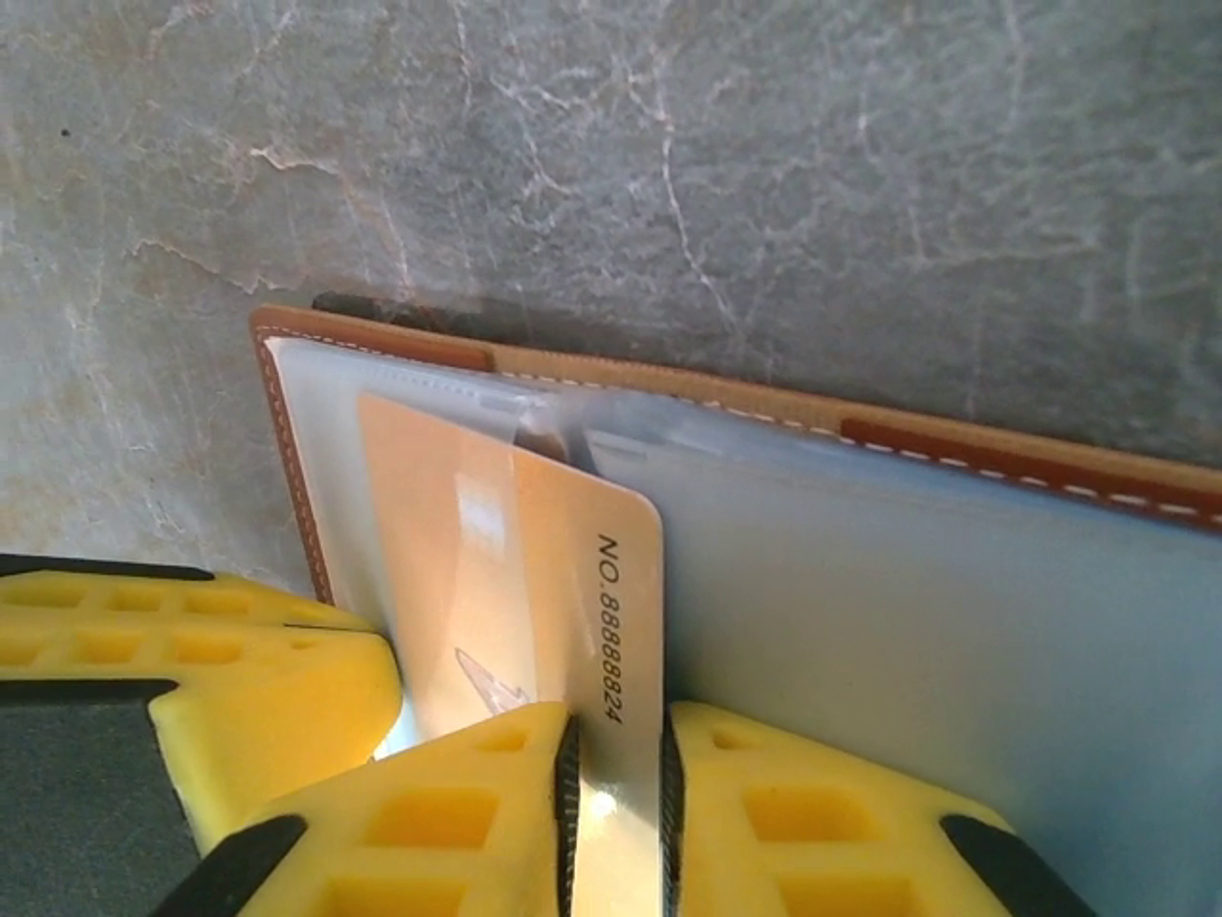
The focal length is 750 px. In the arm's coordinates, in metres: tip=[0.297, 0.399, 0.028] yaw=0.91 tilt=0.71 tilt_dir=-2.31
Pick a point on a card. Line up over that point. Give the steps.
Card: pixel (497, 554)
Where the gripper would land: (621, 733)
Error right in the picture ≈ -0.021 m
Error up in the picture ≈ 0.018 m
Picture right, in the arm's axes = (cos(yaw), sin(yaw)) = (cos(0.91), sin(0.91)) = (0.614, 0.790)
Picture up, in the arm's axes = (-sin(yaw), cos(yaw)) = (-0.790, 0.614)
Move = error right × picture right + error up × picture up = -0.021 × (0.614, 0.790) + 0.018 × (-0.790, 0.614) = (-0.027, -0.006) m
Target = tip + move = (0.297, 0.399) + (-0.027, -0.006) = (0.270, 0.393) m
Length of the move = √((-0.027)² + (-0.006)²) = 0.028 m
Lined up before moving (within 0.02 m)? 0.028 ≥ 0.02, so no
